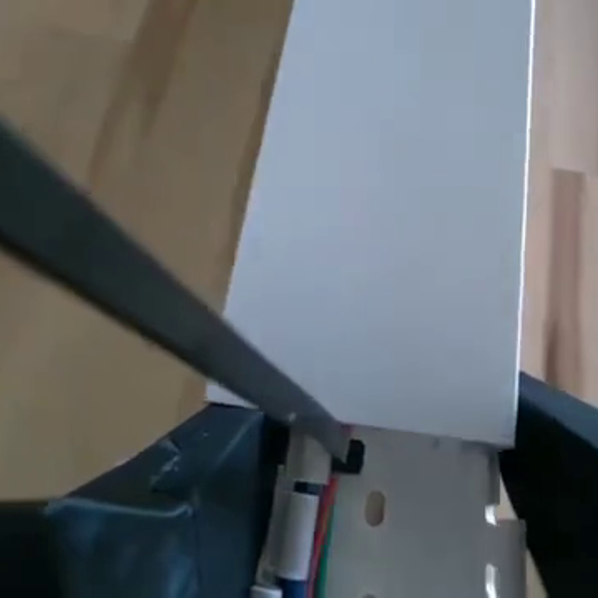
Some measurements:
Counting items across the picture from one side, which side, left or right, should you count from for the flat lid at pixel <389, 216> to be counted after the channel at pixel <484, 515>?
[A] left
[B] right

[B]

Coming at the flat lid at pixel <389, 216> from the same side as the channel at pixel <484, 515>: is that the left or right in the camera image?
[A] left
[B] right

[B]

